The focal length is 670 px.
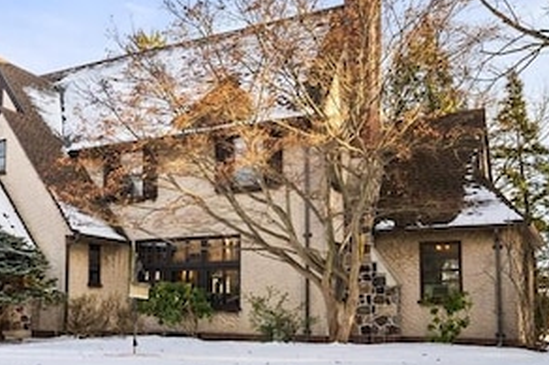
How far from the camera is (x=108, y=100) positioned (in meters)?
16.4

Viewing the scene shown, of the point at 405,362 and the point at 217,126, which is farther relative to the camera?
the point at 217,126

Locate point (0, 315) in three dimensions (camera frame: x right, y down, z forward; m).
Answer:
(-7.22, 3.48, 16.78)

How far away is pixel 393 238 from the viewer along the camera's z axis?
18.7 meters

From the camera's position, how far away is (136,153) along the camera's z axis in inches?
667

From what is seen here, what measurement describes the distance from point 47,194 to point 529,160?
17.6m

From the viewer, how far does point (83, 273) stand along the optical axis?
1862 cm

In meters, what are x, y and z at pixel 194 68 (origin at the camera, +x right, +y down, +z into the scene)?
(-1.79, -2.50, 15.09)

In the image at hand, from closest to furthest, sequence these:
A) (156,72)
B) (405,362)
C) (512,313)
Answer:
(405,362)
(156,72)
(512,313)

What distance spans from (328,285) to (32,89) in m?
13.4

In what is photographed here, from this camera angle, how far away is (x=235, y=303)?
61.9 ft

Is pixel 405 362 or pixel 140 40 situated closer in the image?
pixel 405 362

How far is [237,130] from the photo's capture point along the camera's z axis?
49.5 ft

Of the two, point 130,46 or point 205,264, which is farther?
point 205,264

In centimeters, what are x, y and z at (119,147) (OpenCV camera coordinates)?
(-406, -93, 1744)

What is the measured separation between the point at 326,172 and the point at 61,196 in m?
7.72

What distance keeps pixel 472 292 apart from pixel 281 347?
6.34 metres

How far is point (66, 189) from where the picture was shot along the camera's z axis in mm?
18735

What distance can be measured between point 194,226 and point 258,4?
292 inches

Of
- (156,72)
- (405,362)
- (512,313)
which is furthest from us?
(512,313)

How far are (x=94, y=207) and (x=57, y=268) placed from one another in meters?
2.23

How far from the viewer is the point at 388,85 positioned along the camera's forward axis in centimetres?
1530

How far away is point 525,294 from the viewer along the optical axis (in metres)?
19.0
